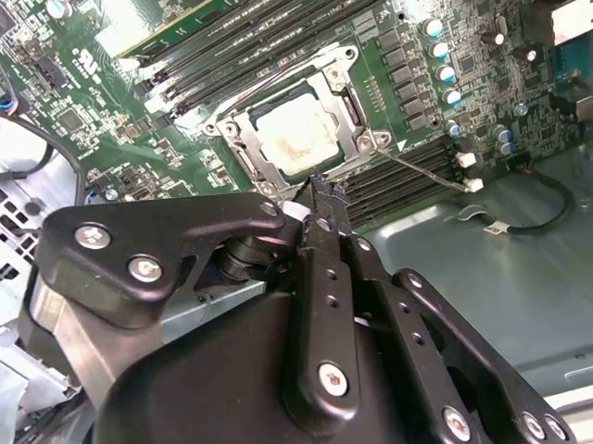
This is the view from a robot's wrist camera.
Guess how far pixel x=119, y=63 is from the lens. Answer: 208 mm
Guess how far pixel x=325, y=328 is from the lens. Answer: 74 mm
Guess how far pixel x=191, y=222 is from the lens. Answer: 89 mm
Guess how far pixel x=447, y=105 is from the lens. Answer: 222 mm
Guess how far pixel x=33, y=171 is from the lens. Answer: 248 mm
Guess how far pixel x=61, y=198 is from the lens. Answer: 270 mm
